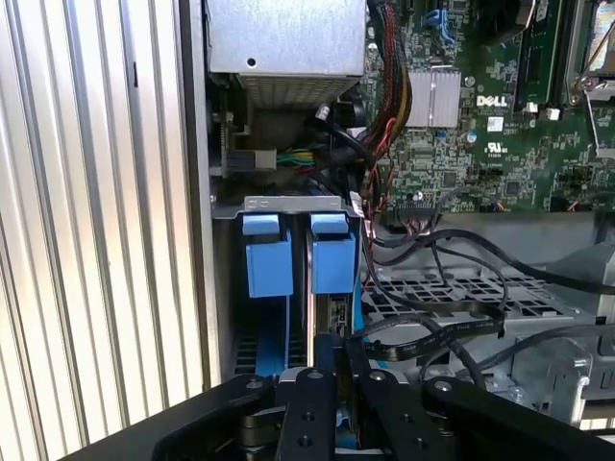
the perforated grey cage at pixel (432, 289) distance from lens (mm): 318
the disk at pixel (323, 289) camera range (mm): 183
distance camera to the point at (561, 361) (mm): 222
straight-line distance the green motherboard at pixel (479, 124) to the disk at pixel (323, 289) (mm): 219
the green motherboard at pixel (479, 124) depth (from camera) (mm): 310
depth offset the point at (469, 245) relative to the point at (401, 25) (mm): 60
the point at (91, 343) distance to camera (mm): 330
